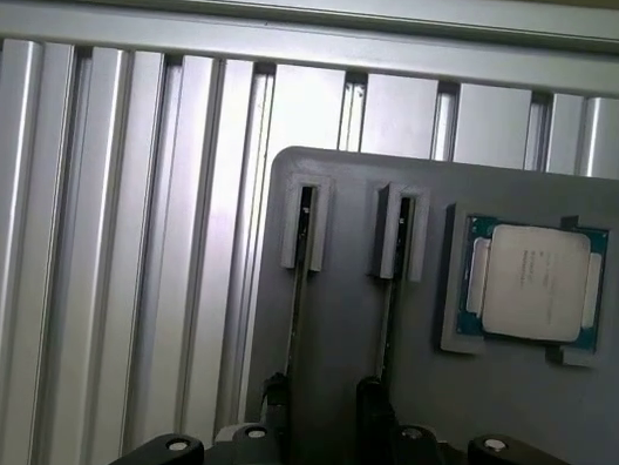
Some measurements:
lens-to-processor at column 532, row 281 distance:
0.176 m
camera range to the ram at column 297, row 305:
0.179 m
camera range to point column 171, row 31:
0.203 m
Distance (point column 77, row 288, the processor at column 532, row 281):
0.186 m
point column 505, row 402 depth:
0.186 m
